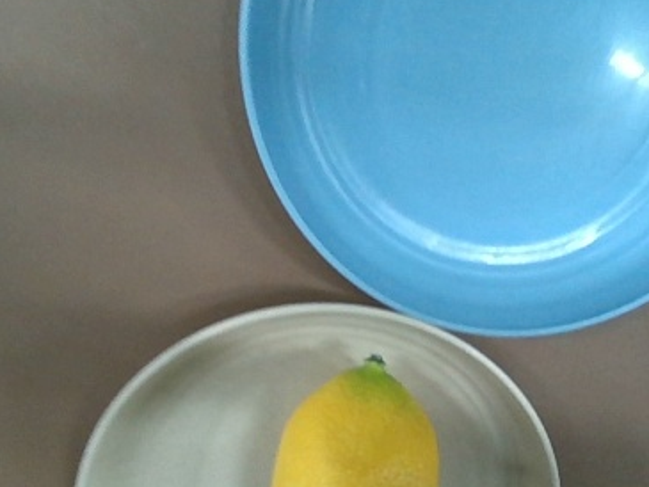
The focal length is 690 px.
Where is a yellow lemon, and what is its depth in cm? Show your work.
Pixel: (354, 479)
Opposite edges: (273, 472), (438, 482)
Span in the image = √((438 − 273)² + (482 − 472)²) = 165 px
Physical span ≈ 5.9 cm
Depth = focal length × physical span ÷ span in the image = 690 × 5.9 ÷ 165 = 24.7 cm
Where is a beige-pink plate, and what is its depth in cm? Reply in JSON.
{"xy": [178, 459], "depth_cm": 28.2}
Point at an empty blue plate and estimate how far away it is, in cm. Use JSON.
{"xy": [534, 79], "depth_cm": 25.1}
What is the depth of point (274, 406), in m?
0.281
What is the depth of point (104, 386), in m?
0.277
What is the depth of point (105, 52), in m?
0.239
